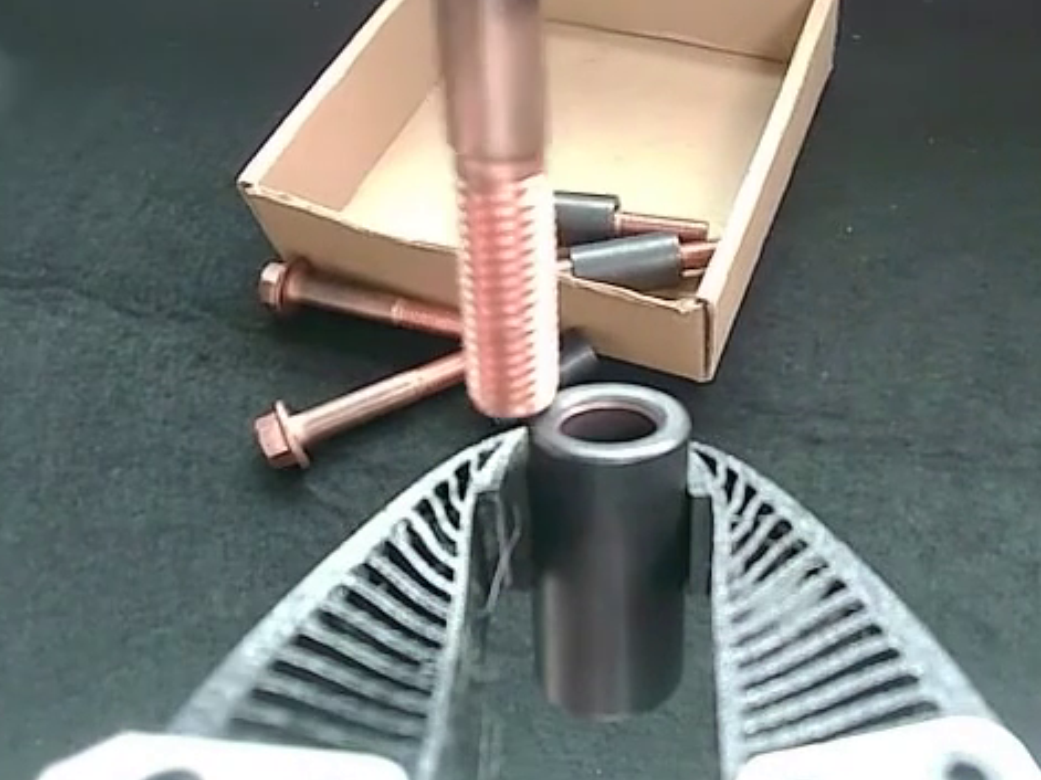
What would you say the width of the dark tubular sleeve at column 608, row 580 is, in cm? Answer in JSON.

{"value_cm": 2.0}

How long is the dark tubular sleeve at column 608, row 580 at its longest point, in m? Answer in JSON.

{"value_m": 0.042}

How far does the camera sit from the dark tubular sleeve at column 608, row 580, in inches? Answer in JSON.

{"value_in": 4.8}

